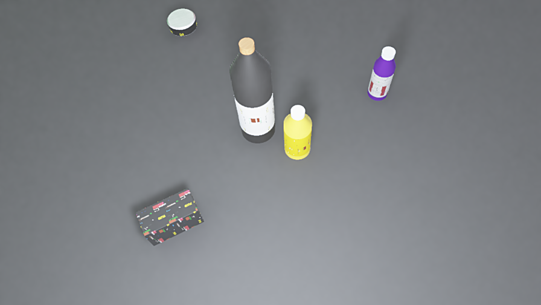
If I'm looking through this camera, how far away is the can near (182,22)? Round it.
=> Approximately 49 inches.
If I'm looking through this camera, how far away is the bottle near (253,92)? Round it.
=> Approximately 35 inches.
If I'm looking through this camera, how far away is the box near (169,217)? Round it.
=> Approximately 36 inches.
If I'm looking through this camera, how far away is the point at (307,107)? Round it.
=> Approximately 44 inches.
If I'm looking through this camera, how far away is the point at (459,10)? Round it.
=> Approximately 50 inches.
